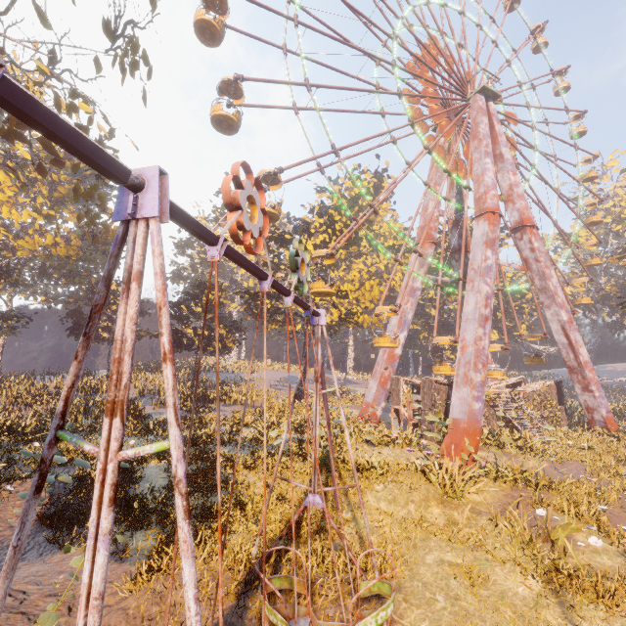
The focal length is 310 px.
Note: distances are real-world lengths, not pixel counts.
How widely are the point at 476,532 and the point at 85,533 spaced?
11.4m

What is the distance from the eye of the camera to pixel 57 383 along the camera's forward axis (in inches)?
1284

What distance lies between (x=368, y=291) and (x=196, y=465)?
69.9 ft

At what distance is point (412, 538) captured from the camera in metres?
8.80

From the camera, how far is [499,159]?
2500cm

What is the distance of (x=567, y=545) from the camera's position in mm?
7180

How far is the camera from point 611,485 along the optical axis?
1284cm

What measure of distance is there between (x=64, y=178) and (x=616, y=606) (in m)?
39.5

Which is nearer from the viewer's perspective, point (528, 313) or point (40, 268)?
point (40, 268)

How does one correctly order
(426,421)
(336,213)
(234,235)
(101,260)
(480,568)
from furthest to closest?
(101,260) → (336,213) → (426,421) → (480,568) → (234,235)

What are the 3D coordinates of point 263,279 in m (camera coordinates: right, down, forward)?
(-0.73, -0.50, 4.66)

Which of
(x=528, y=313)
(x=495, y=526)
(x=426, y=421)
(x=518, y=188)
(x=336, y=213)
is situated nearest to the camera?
(x=495, y=526)

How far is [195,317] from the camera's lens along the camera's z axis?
32656 mm

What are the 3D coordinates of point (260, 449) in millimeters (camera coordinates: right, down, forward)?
(-2751, 7173, 16453)

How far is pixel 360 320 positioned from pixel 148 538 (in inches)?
921

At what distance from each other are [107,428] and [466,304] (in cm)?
2070

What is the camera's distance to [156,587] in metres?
6.59

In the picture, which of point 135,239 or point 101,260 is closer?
point 135,239

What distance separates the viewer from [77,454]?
46.6 feet

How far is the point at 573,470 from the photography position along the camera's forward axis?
587 inches

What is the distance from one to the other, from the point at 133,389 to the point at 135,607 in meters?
30.5

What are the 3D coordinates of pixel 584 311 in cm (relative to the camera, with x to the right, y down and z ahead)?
(4653, -25, 5366)

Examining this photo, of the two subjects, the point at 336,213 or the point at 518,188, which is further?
the point at 336,213
